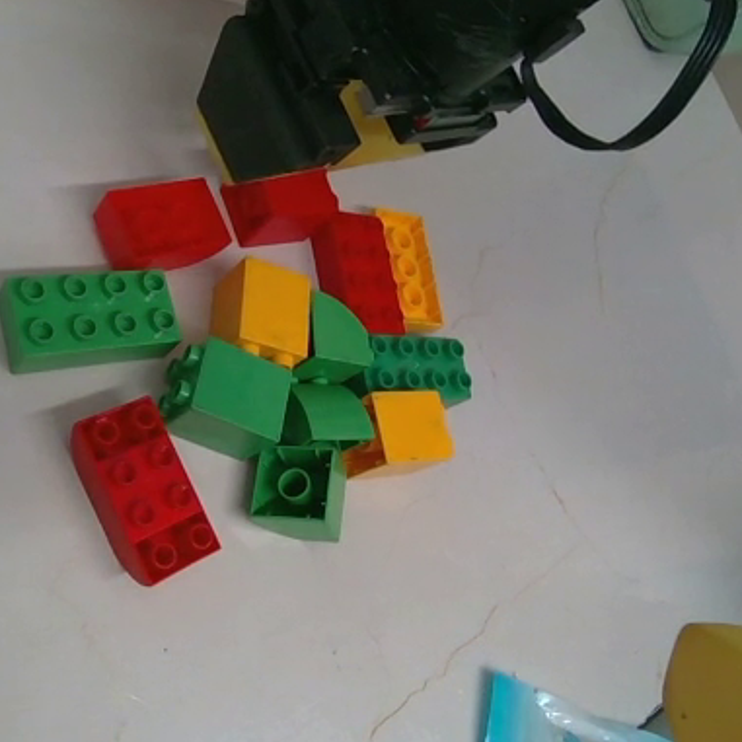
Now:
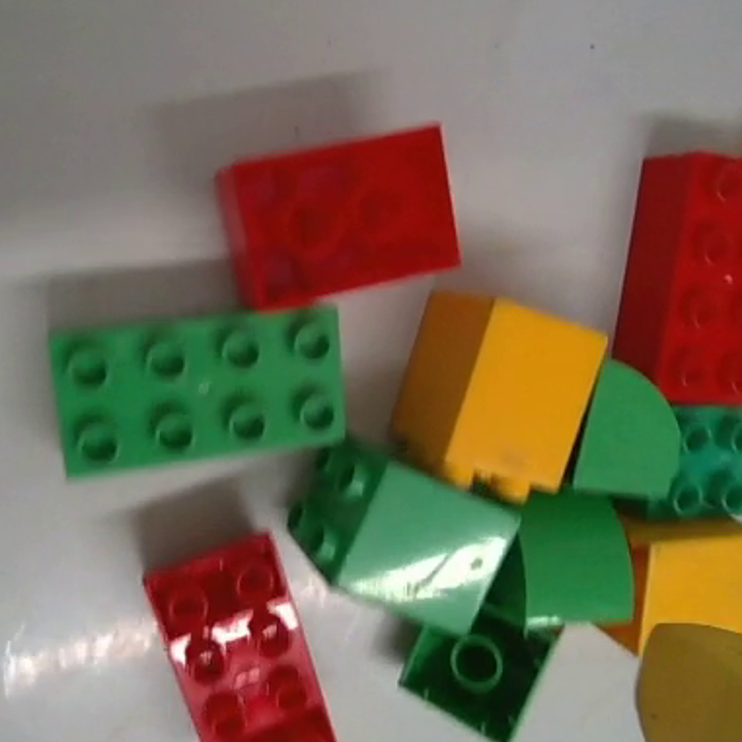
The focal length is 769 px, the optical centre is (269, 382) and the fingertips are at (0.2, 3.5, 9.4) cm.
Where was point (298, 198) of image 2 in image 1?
[137, 214]
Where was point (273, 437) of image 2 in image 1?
[141, 333]
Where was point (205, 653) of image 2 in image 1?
[121, 467]
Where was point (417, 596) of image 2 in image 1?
[242, 415]
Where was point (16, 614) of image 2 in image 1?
out of view
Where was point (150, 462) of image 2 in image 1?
[72, 347]
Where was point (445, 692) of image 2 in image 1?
[280, 508]
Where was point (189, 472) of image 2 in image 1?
[91, 375]
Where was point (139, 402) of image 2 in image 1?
[62, 310]
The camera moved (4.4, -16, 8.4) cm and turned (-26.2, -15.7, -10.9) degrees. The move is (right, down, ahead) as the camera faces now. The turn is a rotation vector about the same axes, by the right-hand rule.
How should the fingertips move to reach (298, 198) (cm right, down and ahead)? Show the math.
In image 1: (137, 214)
Lens distortion: small
With the camera's turn undone = (137, 214) rotated by (26.2, 15.7, 10.9) degrees = (428, -236)
Disparity in y = -236 - 198 = -434 px
Pixels from centre = -236 - 382 = -618 px
Depth = (focal length * move down - pixels from centre * move ahead) / disparity = (769 * (-16) - (-618) * 8.4) / (-434) = (-12304 - (-5191.2)) / (-434) = -7112.8 / (-434) = 16.4 cm
Right of the camera = (x - centre x) * depth / focal length = (298 - 269) * 16.4 / 769 = 0.6 cm
Down from the camera = (y - centre y) * depth / focal length = (198 - 382) * 16.4 / 769 = -3.9 cm
Offset = (right, down, depth) - fingertips = (0.6, -3.9, 16.4) - (0.2, 3.5, 9.4) = (0.4, -7.4, 7.0) cm
If I closed now, would that point be between the fingertips? no
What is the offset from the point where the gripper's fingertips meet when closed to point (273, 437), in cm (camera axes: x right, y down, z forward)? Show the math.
In image 1: (141, 333)
Lens distortion: small
With the camera's turn undone = (141, 333) rotated by (26.2, 15.7, 10.9) degrees = (404, -64)
Disparity in y = -64 - 437 = -501 px
Pixels from centre = -64 - 382 = -446 px
Depth = (focal length * move down - pixels from centre * move ahead) / disparity = (769 * (-16) - (-446) * 8.4) / (-501) = (-12304 - (-3746.4)) / (-501) = -8557.6 / (-501) = 17.1 cm
Right of the camera = (x - centre x) * depth / focal length = (273 - 269) * 17.1 / 769 = 0.1 cm
Down from the camera = (y - centre y) * depth / focal length = (437 - 382) * 17.1 / 769 = 1.2 cm
Offset = (right, down, depth) - fingertips = (0.1, 1.2, 17.1) - (0.2, 3.5, 9.4) = (-0.1, -2.3, 7.7) cm
If I closed now, would that point be between the fingertips? no
